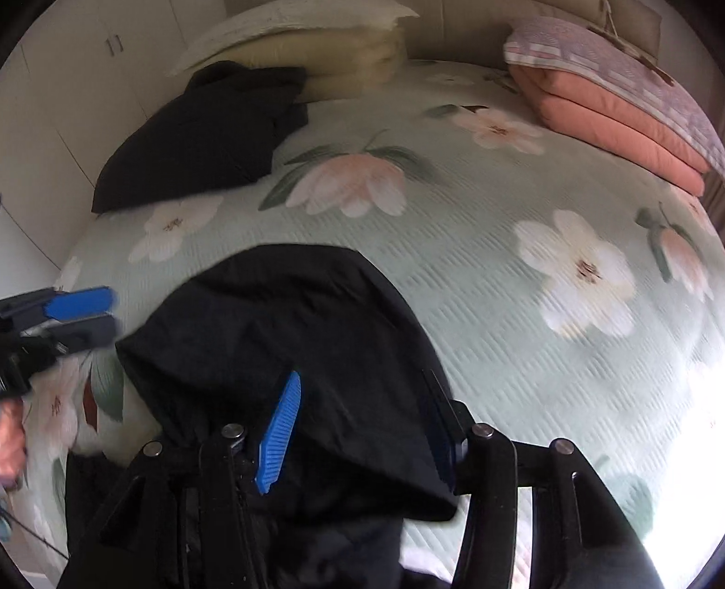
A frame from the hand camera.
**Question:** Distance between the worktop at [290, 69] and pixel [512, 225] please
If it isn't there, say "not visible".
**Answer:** not visible

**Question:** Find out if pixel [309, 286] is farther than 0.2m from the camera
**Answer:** Yep.

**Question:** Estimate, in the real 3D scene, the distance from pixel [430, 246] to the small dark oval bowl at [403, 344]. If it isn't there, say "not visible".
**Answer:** not visible

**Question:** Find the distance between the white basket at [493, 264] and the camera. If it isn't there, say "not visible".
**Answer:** not visible

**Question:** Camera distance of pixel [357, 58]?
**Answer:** 0.465m.

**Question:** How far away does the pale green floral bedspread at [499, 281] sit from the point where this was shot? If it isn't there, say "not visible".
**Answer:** 0.298m.

